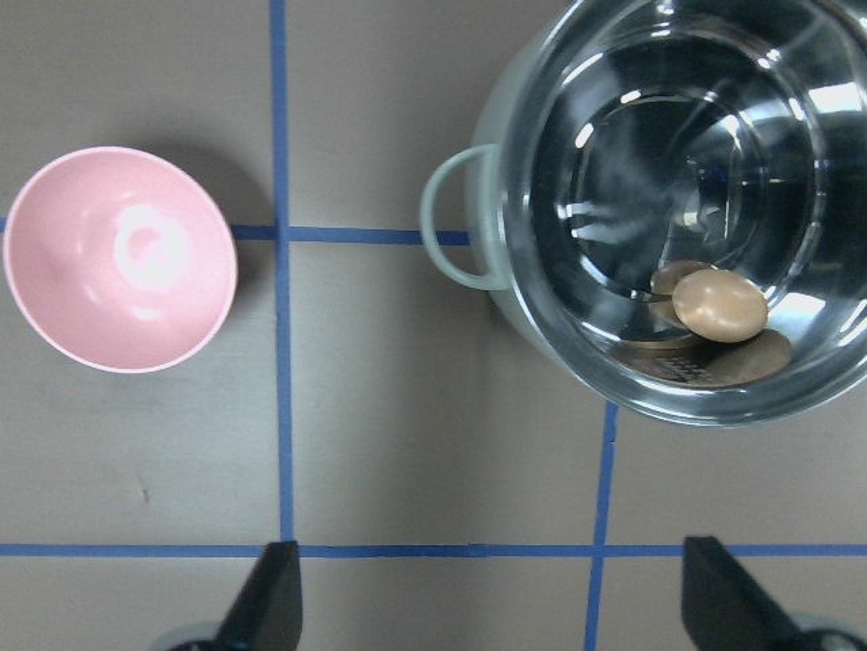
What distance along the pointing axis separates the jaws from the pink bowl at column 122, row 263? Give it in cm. 26.7
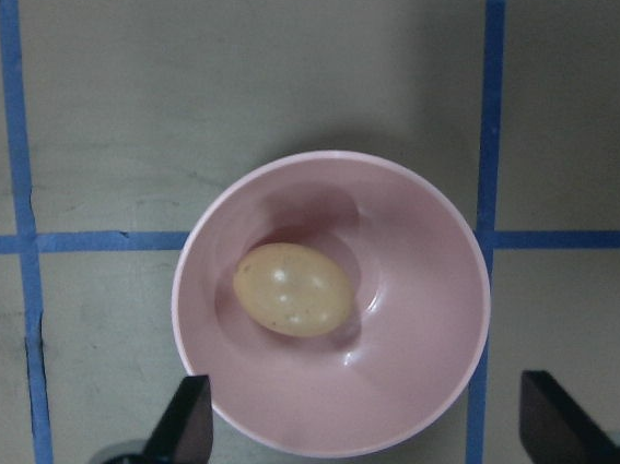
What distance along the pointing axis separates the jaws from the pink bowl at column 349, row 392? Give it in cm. 8.6
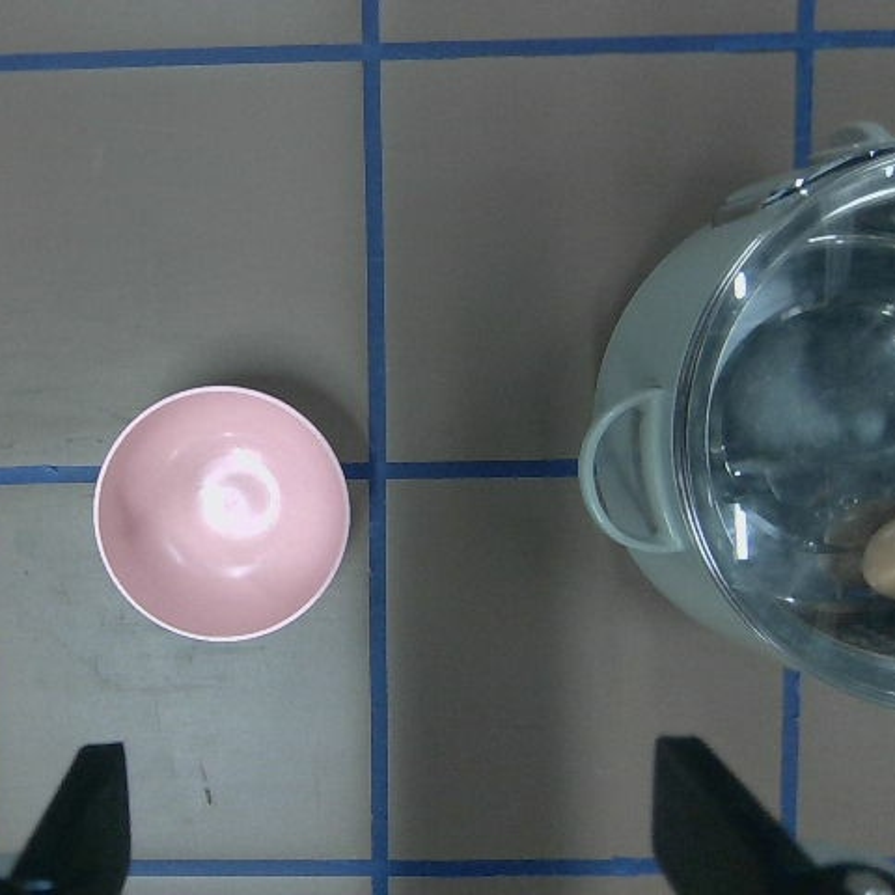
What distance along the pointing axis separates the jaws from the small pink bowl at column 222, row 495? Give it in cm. 34.1
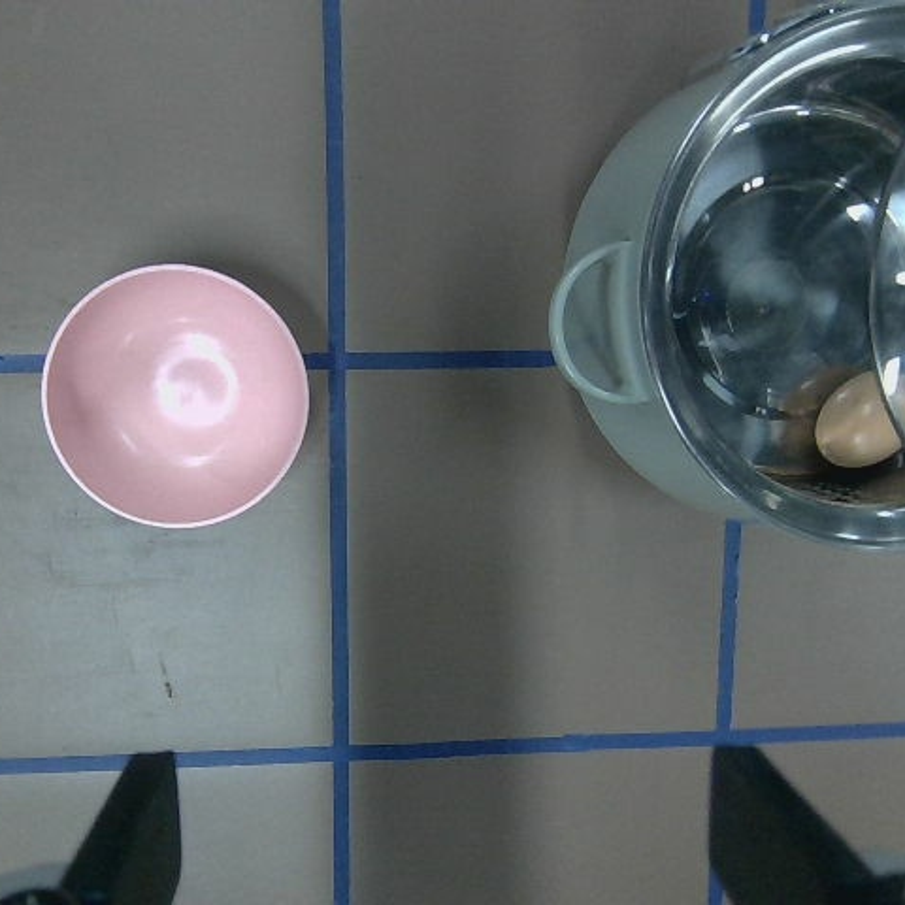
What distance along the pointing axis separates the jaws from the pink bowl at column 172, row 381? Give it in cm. 33.9
